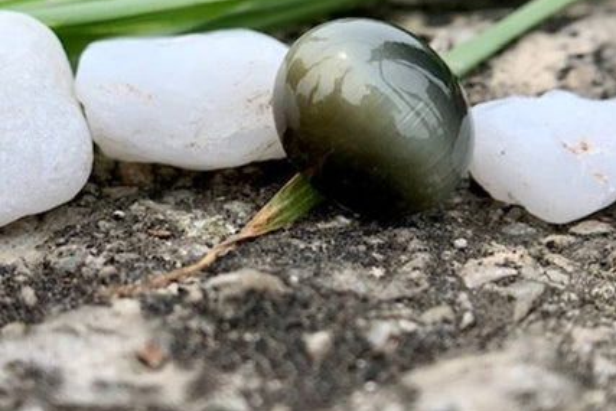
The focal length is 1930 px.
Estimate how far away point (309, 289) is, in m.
0.131
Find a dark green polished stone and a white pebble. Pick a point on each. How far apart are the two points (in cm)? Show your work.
Dark green polished stone: at (372, 117), depth ≈ 13.6 cm
White pebble: at (183, 98), depth ≈ 14.6 cm
Offset in the image plane ≈ 1.4 cm
Depth offset = 14.6 - 13.6 = 1.0 cm
Distance = √(offset in the image plane² + depth offset²) = √(1.4² + 1.0²) = 1.7 cm
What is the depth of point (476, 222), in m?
0.145
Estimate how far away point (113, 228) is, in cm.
14.1
